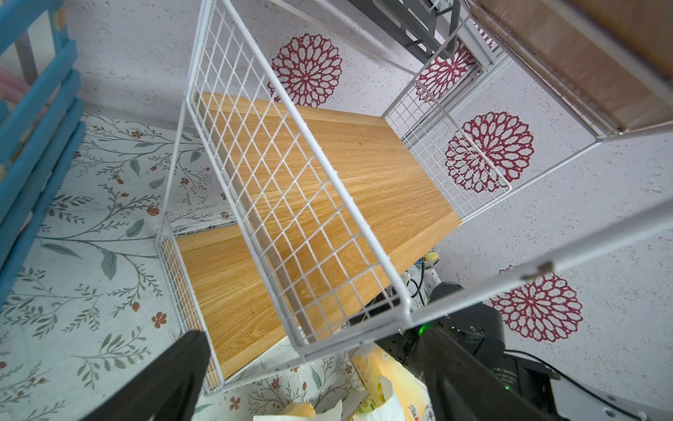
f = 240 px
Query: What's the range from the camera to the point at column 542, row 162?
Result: ~58.4 centimetres
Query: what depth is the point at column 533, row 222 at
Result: ~60.5 centimetres
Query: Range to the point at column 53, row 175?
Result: ~29.7 centimetres
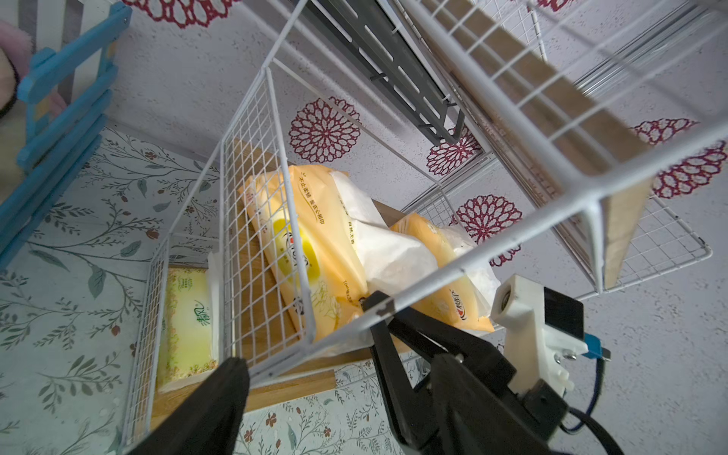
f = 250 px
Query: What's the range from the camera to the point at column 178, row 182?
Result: ~45.5 centimetres
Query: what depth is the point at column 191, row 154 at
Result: ~50.8 centimetres
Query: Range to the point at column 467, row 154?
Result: ~78.5 centimetres
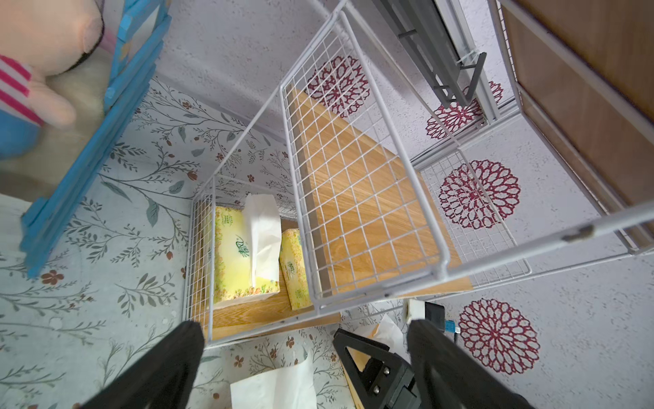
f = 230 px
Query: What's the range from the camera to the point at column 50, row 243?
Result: ~22.2 centimetres
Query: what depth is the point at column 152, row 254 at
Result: ~30.4 centimetres
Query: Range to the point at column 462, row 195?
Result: ~77.4 centimetres
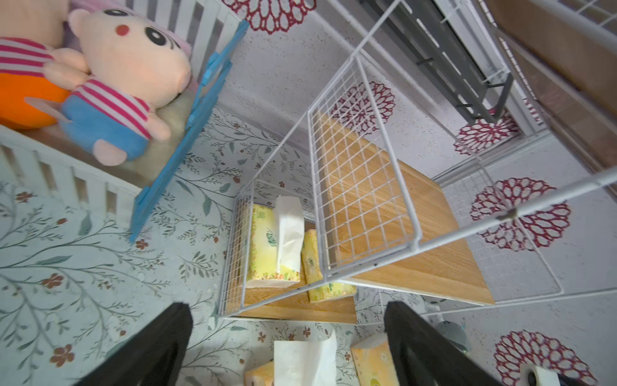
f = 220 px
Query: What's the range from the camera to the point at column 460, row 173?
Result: ~75.7 centimetres
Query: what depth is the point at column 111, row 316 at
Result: ~25.6 centimetres
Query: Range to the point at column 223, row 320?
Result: ~32.7 centimetres
